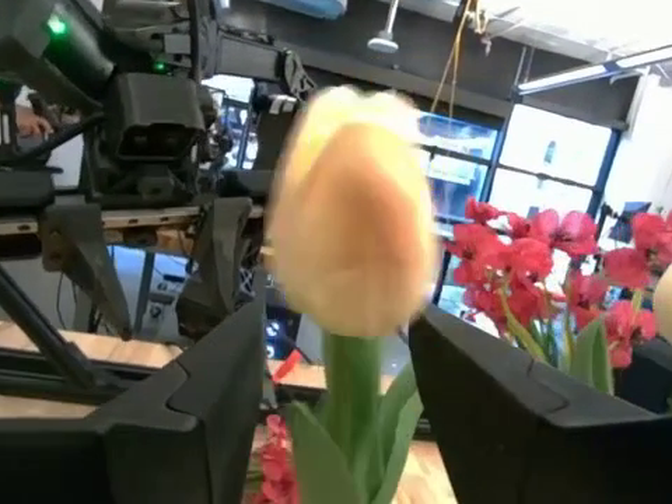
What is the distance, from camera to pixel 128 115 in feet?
0.780

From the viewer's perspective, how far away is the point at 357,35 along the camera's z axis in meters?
4.061

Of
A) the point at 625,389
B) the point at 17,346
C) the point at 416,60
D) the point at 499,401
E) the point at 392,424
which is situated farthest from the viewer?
the point at 416,60

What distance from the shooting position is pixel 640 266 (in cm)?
21.8

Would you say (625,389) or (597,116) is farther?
(597,116)

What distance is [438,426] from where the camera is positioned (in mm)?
92

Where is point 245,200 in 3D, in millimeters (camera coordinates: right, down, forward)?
(-60, -34, 297)

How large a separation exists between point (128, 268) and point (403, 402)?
263.6 cm

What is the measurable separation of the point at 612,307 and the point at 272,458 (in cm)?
32.7

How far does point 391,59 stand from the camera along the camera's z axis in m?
4.132

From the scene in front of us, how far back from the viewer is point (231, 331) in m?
0.086

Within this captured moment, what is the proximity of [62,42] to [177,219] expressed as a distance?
12.1 centimetres

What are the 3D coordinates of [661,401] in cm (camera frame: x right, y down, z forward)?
(178.4, 82.0, 260.8)

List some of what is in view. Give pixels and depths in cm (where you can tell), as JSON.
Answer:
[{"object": "red flower sprigs", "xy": [532, 266], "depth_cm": 24.6}, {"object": "cream-yellow tulip sprig", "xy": [353, 223]}]

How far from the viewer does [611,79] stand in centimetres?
447.1

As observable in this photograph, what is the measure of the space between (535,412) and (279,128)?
52.0 cm

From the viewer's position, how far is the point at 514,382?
0.229 feet

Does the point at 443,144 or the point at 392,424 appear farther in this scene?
the point at 443,144
